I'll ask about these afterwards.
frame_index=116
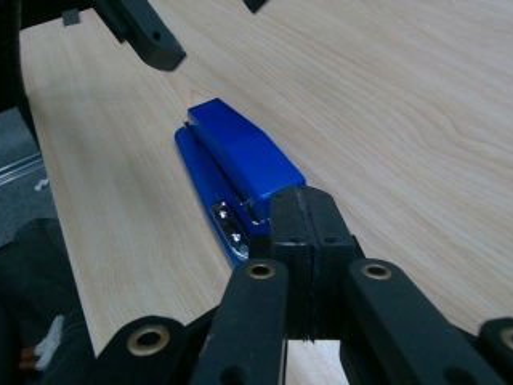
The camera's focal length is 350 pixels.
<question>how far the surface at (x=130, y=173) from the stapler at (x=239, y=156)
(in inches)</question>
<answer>4.4 inches</answer>
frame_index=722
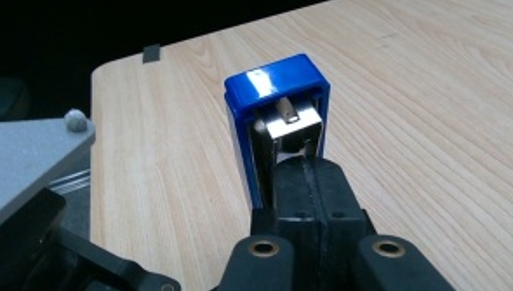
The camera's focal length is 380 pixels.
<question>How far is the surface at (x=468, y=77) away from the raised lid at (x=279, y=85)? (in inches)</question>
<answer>10.8 inches</answer>
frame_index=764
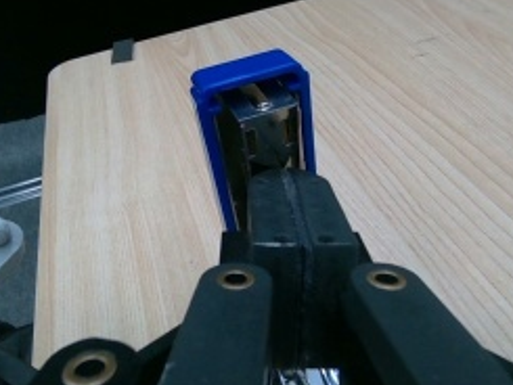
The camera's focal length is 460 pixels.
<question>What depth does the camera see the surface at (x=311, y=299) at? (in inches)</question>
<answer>3.2 inches</answer>
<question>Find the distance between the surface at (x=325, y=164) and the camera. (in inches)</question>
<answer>10.8 inches</answer>
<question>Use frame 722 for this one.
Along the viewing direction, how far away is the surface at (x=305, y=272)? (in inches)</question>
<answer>3.1 inches</answer>
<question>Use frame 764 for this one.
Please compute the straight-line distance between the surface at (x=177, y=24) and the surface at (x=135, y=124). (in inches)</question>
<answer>30.7 inches</answer>
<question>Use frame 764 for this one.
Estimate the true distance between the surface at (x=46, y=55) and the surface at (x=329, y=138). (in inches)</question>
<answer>39.9 inches</answer>
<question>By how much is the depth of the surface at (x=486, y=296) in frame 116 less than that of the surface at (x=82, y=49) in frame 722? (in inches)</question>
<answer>30.9 inches</answer>
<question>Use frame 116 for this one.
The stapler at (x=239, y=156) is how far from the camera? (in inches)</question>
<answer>6.3 inches</answer>
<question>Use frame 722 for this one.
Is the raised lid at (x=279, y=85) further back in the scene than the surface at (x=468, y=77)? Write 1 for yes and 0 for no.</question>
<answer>0</answer>
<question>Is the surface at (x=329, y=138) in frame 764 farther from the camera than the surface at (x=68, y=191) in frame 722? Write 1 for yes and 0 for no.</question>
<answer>0</answer>
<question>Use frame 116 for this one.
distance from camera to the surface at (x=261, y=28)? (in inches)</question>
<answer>14.4 inches</answer>
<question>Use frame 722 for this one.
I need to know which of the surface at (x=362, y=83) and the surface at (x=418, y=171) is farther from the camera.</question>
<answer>the surface at (x=362, y=83)</answer>
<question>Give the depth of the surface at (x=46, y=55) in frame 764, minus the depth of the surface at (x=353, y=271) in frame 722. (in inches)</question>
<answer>39.7 inches</answer>
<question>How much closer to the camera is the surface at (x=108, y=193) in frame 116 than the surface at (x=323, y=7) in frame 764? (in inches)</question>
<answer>8.5 inches</answer>
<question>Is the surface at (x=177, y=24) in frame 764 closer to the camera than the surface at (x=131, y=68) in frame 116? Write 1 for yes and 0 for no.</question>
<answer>0</answer>
